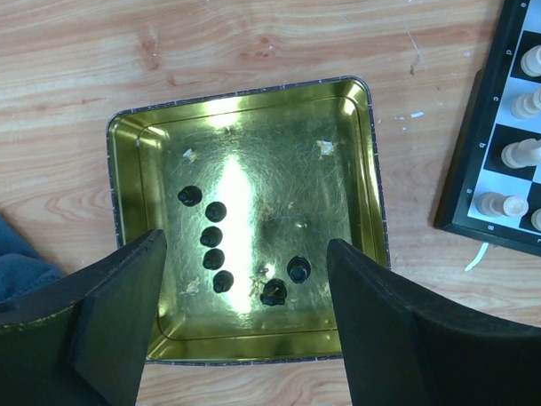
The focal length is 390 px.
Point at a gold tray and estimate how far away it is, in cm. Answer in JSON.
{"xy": [269, 146], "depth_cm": 28.6}
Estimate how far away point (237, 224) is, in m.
0.291
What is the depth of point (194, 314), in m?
0.296
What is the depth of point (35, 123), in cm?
31.9
